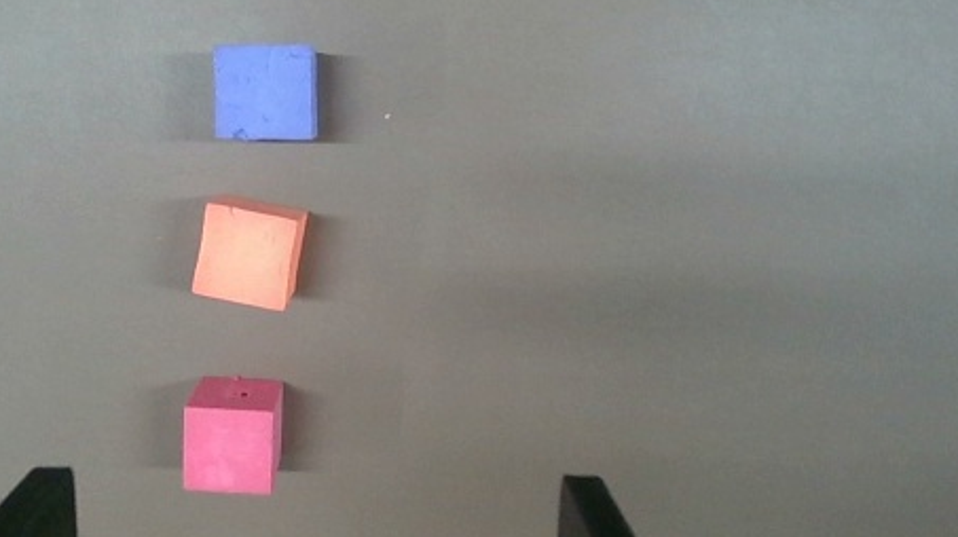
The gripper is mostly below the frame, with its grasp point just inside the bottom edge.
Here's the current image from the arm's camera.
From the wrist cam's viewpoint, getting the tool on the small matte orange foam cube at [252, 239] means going up.
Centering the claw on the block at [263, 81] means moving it 5.7 cm left and 11.3 cm up.
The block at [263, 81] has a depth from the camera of 51.2 cm.
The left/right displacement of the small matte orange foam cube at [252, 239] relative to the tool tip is 6.6 cm left.
